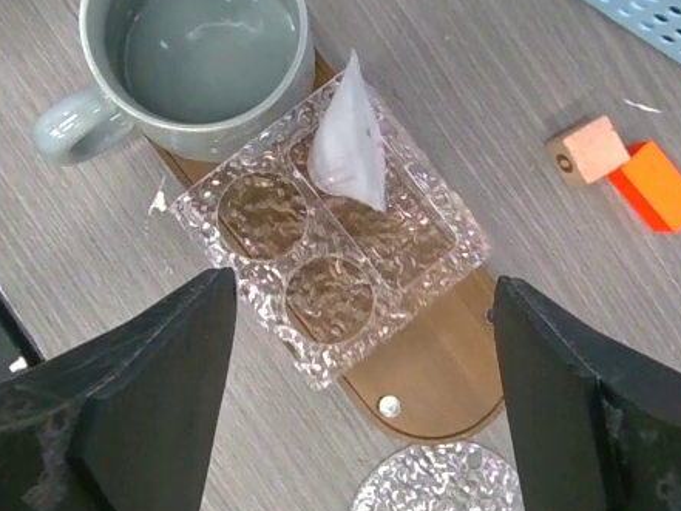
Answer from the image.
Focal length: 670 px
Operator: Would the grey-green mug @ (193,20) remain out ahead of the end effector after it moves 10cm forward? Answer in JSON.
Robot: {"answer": true}
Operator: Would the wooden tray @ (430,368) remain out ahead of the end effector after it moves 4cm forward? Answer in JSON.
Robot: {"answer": true}
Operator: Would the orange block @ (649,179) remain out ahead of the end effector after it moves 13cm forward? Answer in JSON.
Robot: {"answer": true}
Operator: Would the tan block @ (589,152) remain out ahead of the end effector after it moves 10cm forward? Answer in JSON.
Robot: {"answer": true}
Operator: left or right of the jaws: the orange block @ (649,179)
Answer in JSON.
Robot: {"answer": "right"}
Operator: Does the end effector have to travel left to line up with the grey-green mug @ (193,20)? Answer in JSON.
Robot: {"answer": true}
